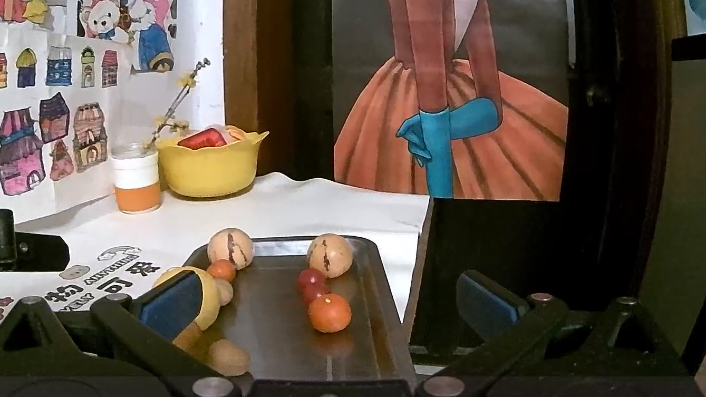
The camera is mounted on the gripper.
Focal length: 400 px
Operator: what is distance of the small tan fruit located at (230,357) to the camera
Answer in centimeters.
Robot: It's about 23.2 centimeters away.
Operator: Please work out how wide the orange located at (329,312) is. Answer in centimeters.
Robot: Around 3.2 centimeters, I'd say.
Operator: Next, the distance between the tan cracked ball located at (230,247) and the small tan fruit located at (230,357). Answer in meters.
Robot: Around 0.167 meters, point to point.
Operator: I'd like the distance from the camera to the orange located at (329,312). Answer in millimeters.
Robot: Somewhere near 283 millimeters.
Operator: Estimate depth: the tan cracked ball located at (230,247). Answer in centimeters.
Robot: About 38.8 centimeters.
